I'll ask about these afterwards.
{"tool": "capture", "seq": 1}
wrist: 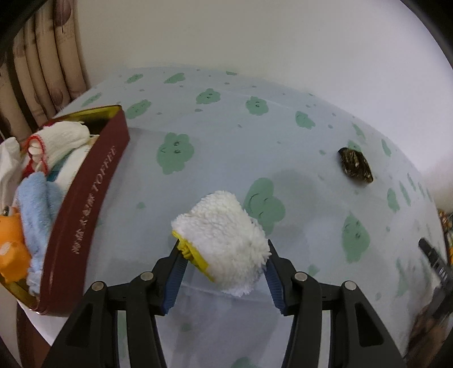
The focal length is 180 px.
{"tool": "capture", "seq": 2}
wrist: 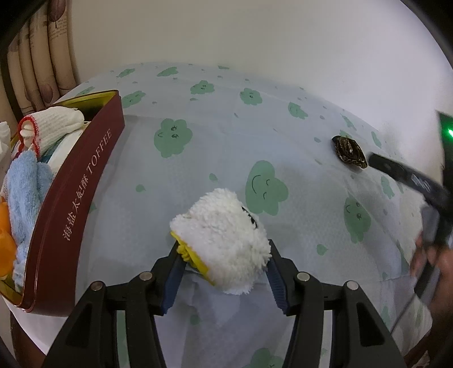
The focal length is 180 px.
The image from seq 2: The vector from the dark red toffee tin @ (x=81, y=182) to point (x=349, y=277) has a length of 0.265m.
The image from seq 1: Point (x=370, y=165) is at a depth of 0.261m.
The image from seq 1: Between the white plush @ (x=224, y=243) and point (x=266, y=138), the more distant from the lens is point (x=266, y=138).
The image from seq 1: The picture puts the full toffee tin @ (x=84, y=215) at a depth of 0.114m.
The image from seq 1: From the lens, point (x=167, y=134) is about 0.224m away.
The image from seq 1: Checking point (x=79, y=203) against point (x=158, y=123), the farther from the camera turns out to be point (x=158, y=123).
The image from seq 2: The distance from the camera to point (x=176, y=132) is 0.202m.
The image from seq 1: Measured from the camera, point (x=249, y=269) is 0.089m away.
